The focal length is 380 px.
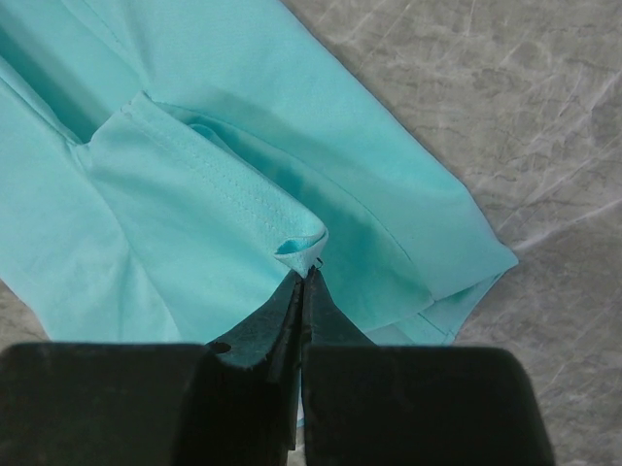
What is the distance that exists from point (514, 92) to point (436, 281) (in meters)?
0.104

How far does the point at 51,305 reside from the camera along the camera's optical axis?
240mm

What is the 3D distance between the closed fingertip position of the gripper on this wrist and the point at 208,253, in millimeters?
64

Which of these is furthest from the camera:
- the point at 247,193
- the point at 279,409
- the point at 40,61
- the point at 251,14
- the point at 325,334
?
the point at 40,61

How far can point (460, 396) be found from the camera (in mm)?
31

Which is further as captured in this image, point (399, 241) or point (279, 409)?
point (399, 241)

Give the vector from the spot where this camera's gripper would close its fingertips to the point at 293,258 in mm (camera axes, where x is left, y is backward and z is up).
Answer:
(5, 2, 8)

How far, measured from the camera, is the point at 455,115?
0.645 feet

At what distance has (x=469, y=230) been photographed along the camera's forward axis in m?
0.198

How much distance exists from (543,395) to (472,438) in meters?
0.242

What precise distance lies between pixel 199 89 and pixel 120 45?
53 millimetres

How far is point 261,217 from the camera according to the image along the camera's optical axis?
0.167m

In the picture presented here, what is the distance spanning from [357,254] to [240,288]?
6.6cm

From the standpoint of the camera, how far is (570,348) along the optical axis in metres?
0.215

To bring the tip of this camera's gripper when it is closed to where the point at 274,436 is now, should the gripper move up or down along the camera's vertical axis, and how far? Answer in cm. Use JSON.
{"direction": "down", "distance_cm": 1.8}

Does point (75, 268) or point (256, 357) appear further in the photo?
point (75, 268)

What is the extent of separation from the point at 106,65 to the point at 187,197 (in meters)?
0.102

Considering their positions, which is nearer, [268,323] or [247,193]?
[268,323]

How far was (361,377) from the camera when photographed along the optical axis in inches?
1.26

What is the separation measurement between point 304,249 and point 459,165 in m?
0.103

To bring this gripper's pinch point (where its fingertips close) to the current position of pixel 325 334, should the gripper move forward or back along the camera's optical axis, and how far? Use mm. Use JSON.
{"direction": "back", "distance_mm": 66}

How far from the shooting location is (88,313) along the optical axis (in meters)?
0.236

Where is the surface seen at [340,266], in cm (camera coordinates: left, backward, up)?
(-1.2, -21.2, -2.0)

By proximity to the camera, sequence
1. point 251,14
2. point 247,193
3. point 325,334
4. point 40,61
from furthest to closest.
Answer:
1. point 40,61
2. point 251,14
3. point 247,193
4. point 325,334

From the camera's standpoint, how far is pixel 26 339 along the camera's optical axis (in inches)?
10.32

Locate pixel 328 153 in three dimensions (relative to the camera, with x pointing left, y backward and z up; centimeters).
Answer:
(-0.5, -20.5, 4.1)

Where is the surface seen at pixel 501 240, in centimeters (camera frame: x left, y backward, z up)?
(-9.9, -20.7, -0.5)
